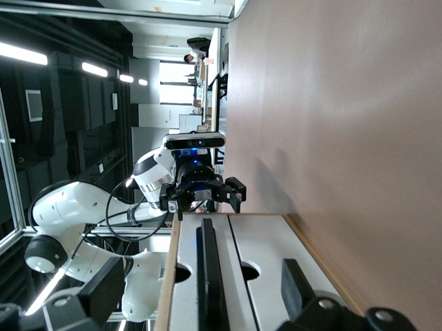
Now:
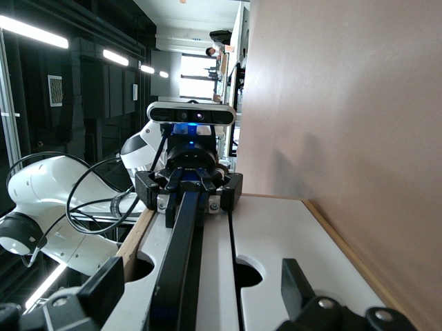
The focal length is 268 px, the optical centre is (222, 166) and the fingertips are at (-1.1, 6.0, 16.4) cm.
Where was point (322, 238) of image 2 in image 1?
[298, 245]
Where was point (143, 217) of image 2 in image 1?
[176, 229]
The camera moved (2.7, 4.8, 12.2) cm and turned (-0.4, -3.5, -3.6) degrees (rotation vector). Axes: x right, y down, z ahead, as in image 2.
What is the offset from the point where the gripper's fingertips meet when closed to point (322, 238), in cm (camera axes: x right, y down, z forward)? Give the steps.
Same point in image 1: (298, 245)
Lens distortion: small, but the point shifts too little to triangulate reliably
Depth ≈ 25.7 cm
Right of the camera = (x - centre x) × depth / focal length = (322 - 222) × 25.7 / 268 = 9.6 cm
Down from the camera = (y - centre y) × depth / focal length = (238 - 166) × 25.7 / 268 = 6.9 cm
From the fingertips = (right, down, depth) - fingertips = (9.6, 6.9, 25.7) - (-1.1, 6.0, 16.4) = (10.7, 0.9, 9.3) cm
Would the fingertips close on that exact spot? no
